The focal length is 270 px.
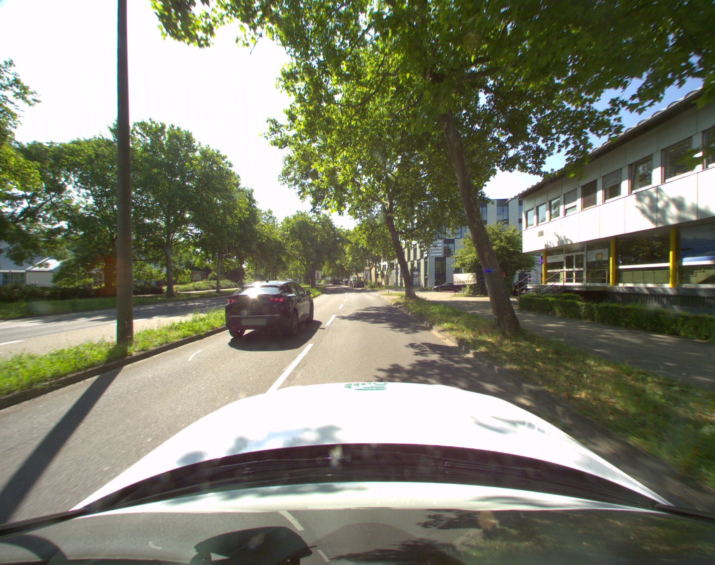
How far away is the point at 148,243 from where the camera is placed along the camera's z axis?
3199 centimetres

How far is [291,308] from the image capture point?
747 centimetres

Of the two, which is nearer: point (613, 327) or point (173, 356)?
point (173, 356)

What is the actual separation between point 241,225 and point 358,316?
32.9m

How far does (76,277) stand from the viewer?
114ft

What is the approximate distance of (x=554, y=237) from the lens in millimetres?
19084

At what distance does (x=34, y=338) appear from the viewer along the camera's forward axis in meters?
8.52

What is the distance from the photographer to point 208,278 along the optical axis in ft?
215

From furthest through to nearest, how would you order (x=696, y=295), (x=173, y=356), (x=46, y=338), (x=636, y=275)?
(x=636, y=275) > (x=696, y=295) > (x=46, y=338) > (x=173, y=356)

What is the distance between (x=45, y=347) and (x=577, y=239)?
24473mm

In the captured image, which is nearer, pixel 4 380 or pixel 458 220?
pixel 4 380

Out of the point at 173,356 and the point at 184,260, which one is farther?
the point at 184,260

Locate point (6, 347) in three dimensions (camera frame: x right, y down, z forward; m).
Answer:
(-9.58, 1.78, 7.21)

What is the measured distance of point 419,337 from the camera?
24.3ft

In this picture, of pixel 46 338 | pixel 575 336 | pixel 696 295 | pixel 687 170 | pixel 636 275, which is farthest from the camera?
pixel 636 275

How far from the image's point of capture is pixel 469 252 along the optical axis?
105 ft

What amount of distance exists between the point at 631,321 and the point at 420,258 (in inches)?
2078

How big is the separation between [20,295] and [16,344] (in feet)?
73.4

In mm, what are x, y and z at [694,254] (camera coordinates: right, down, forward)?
(14225, -1129, 11478)

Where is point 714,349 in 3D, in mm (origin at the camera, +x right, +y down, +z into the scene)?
(7635, 1474, 5809)

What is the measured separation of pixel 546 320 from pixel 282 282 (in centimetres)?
1001

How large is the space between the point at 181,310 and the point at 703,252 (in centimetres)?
2676

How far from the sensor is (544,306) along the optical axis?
12890 millimetres
